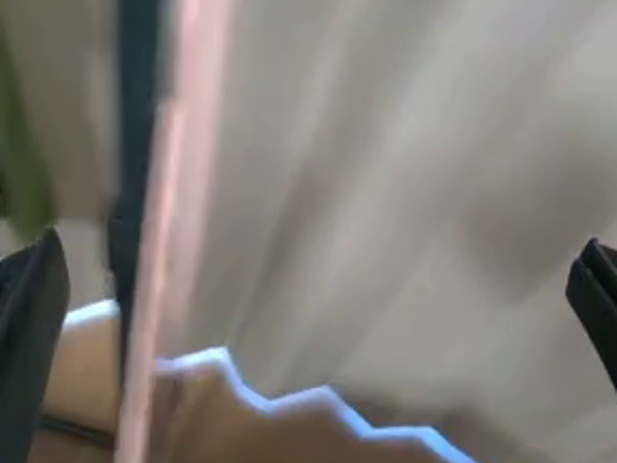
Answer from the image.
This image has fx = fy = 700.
Would you say the spot at [435, 425] is behind the spot at [461, 16], depth-wise, from the camera's view? Answer: yes
Would you say the spot at [279, 367] is behind the spot at [491, 37], depth-wise, from the camera's view? Answer: yes
Would you say the spot at [56, 88] is behind the spot at [423, 262], depth-wise, from the camera's view? Answer: no
Work out how far the spot at [611, 436] is from the camera's viewpoint. Report lengths in cm. Answer: 100.0 centimeters
